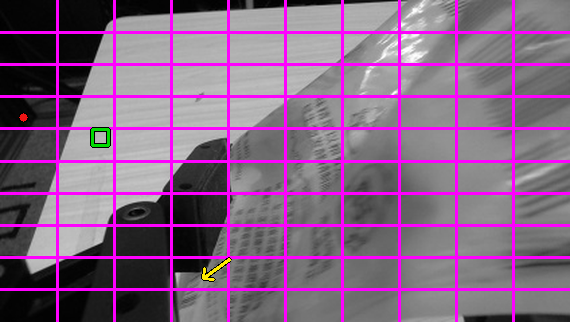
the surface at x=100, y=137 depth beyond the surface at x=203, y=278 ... 73 millimeters
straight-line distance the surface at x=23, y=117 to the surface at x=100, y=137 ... 1336 millimeters
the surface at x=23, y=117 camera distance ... 1192 millimeters
